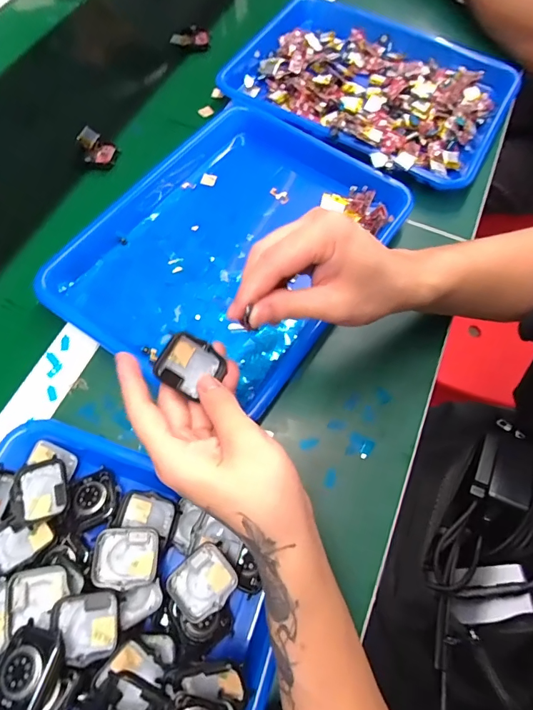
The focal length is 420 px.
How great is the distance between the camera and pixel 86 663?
25.7cm

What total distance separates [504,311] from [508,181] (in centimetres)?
55.3

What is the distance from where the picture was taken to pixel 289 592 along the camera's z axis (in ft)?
0.757

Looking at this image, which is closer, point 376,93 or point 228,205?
point 228,205

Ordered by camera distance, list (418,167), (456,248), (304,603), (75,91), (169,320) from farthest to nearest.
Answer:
(75,91)
(418,167)
(169,320)
(456,248)
(304,603)

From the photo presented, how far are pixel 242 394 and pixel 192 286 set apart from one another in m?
0.124

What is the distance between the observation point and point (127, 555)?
296mm

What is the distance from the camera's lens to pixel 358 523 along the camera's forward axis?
33.1 centimetres

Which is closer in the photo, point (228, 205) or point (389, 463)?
point (389, 463)

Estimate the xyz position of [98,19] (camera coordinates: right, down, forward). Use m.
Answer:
(-0.440, -0.876, 1.093)

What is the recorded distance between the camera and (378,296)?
0.274m

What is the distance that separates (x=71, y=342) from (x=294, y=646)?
30.9cm

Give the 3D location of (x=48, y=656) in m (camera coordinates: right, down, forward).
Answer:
(-0.129, 0.179, 0.249)

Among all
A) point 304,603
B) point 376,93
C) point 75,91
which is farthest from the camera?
point 75,91

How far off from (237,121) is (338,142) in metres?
0.120

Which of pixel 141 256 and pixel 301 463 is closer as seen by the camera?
pixel 301 463

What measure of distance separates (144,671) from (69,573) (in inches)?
3.16

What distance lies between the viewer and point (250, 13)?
3.792 ft

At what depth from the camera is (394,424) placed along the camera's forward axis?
0.373 metres

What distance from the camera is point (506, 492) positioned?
14.98 inches

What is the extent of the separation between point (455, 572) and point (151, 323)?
372 mm

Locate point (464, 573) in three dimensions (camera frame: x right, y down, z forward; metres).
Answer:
(0.182, 0.201, 0.385)

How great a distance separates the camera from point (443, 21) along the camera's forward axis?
651 millimetres
